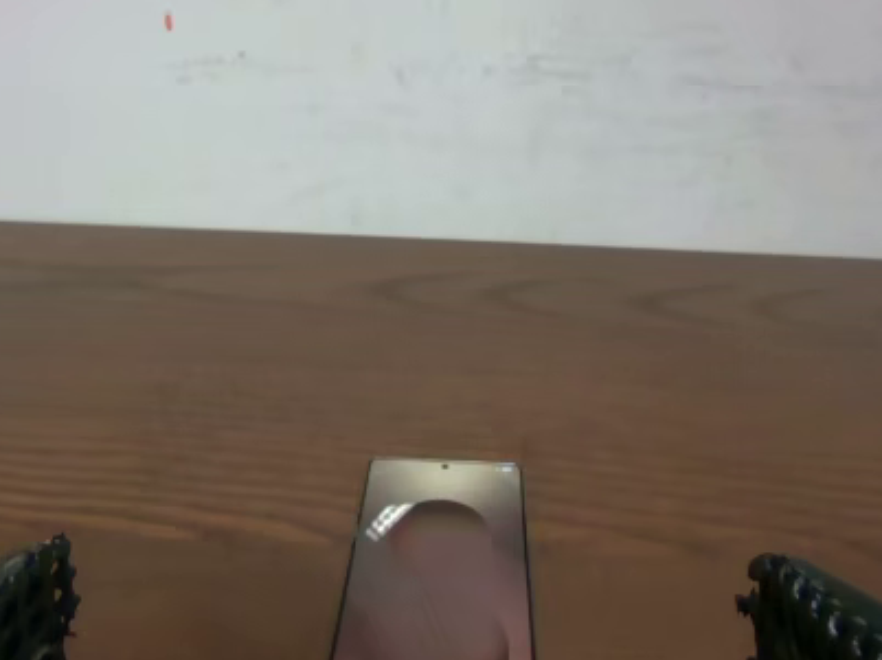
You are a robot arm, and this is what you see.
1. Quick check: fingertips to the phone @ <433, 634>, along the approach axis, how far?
Roughly 125 millimeters
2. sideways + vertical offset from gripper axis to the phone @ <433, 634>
3 millimeters right / 149 millimeters down
